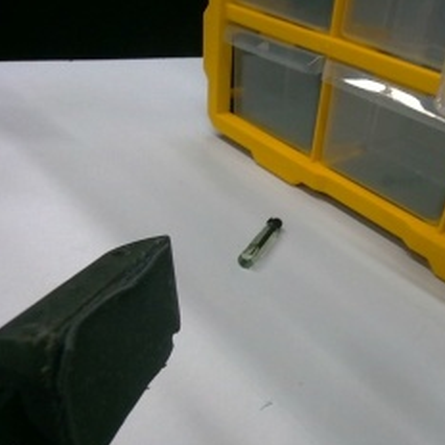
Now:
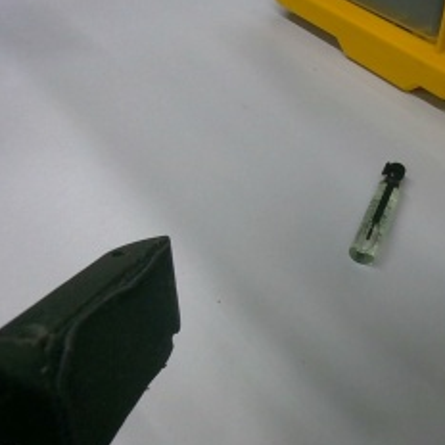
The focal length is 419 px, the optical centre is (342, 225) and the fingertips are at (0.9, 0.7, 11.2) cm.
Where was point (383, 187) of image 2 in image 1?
[267, 229]
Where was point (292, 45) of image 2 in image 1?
[220, 154]
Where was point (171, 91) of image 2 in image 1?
[129, 170]
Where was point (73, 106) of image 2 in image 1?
[53, 171]
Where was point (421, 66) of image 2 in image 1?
[300, 168]
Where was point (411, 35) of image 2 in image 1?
[297, 152]
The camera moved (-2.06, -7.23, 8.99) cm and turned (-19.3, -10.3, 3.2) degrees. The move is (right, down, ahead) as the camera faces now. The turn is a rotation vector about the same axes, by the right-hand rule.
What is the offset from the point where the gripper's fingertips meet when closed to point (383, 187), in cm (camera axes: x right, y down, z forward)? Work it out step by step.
Match in image 1: (267, 229)
Lens distortion: small
With the camera's turn undone = (267, 229) rotated by (19.3, 10.3, -3.2) degrees = (338, 86)
Parallax in y = 86 - 187 = -101 px
Pixels from centre = 86 - 225 = -139 px
Depth = (focal length · move down - pixels from centre · move ahead) / parallax = (419 · (-7.23) - (-139) · 8.99) / (-101) = (-3029.37 - (-1249.61)) / (-101) = -1779.76 / (-101) = 17.6 cm
Right of the camera = (x - centre x) · depth / focal length = (383 - 342) · 17.6 / 419 = 1.7 cm
Down from the camera = (y - centre y) · depth / focal length = (187 - 225) · 17.6 / 419 = -1.6 cm
From the fingertips = (right, down, depth) - fingertips = (1.7, -1.6, 17.6) - (0.9, 0.7, 11.2) = (0.8, -2.3, 6.4) cm
Between the fingers? no
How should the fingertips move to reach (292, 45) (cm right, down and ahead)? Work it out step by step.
Match in image 1: (220, 154)
Lens distortion: small
With the camera's turn undone = (220, 154) rotated by (19.3, 10.3, -3.2) degrees = (281, 5)
Parallax in y = 5 - 45 = -40 px
Pixels from centre = 5 - 225 = -220 px
Depth = (focal length · move down - pixels from centre · move ahead) / parallax = (419 · (-7.23) - (-220) · 8.99) / (-40) = (-3029.37 - (-1977.8)) / (-40) = -1051.57 / (-40) = 26.3 cm
Right of the camera ≈ -3.2 cm
Down from the camera ≈ -11.4 cm
From the fingertips = (right, down, depth) - fingertips = (-3.2, -11.4, 26.3) - (0.9, 0.7, 11.2) = (-4.1, -12.1, 15.1) cm
Between the fingers? no
